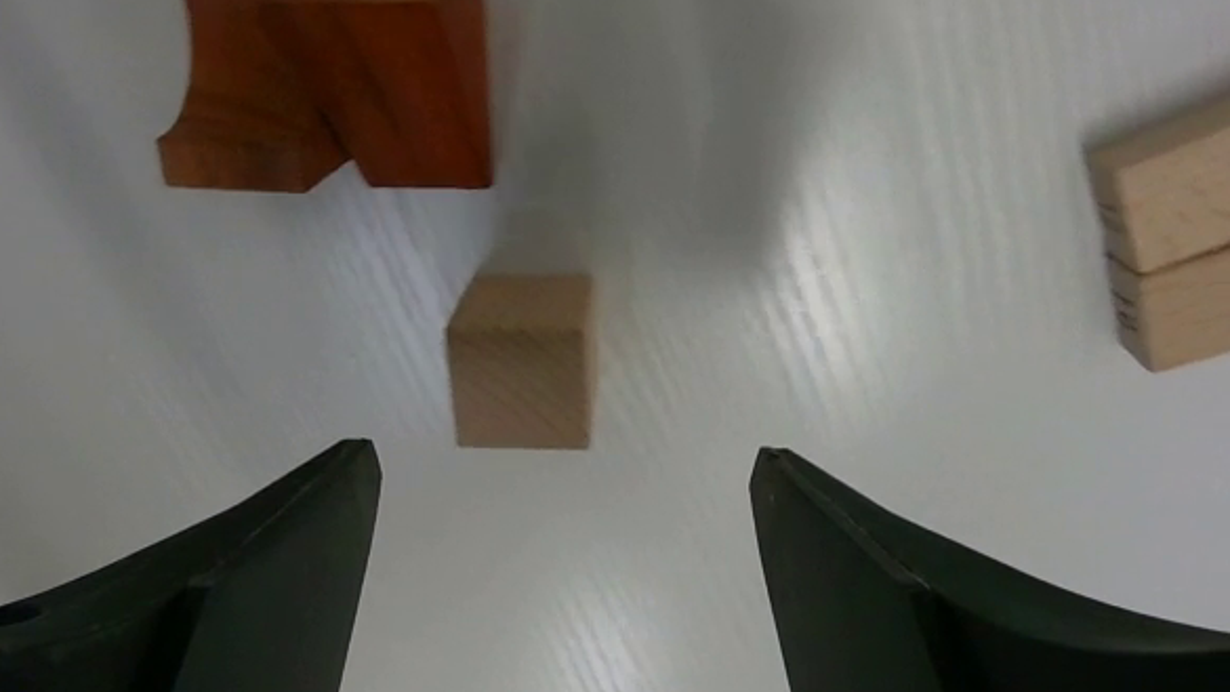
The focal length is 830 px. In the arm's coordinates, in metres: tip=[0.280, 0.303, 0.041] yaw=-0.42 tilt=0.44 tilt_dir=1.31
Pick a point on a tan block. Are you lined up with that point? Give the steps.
Tan block: at (522, 331)
Spot straight below the gripper: (567, 397)
Error right in the image: about -0.009 m
Error up in the image: about 0.015 m
Image right, in the arm's axes = (cos(yaw), sin(yaw)) = (cos(-0.42), sin(-0.42)) = (0.913, -0.408)
Image up, in the arm's axes = (-sin(yaw), cos(yaw)) = (0.408, 0.913)
Move = error right * image right + error up * image up = -0.009 * (0.913, -0.408) + 0.015 * (0.408, 0.913) = (-0.002, 0.017) m
New position = tip + move = (0.280, 0.303) + (-0.002, 0.017) = (0.278, 0.320) m
Distance to move = sqrt((-0.002)^2 + 0.017^2) = 0.017 m
Lined up (within 0.02 m)? 0.017 < 0.02, so yes
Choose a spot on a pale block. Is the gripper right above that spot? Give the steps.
Pale block: at (1161, 179)
Spot straight below the gripper: (567, 397)
Error right in the image: about 0.115 m
Error up in the image: about 0.045 m
Image right, in the arm's axes = (cos(yaw), sin(yaw)) = (cos(-0.42), sin(-0.42)) = (0.913, -0.408)
Image up, in the arm's axes = (-sin(yaw), cos(yaw)) = (0.408, 0.913)
Move = error right * image right + error up * image up = 0.115 * (0.913, -0.408) + 0.045 * (0.408, 0.913) = (0.123, -0.006) m
New position = tip + move = (0.280, 0.303) + (0.123, -0.006) = (0.403, 0.297) m
Distance to move = sqrt(0.123^2 + (-0.006)^2) = 0.123 m
Lined up (within 0.02 m)? 0.123 >= 0.02, so no
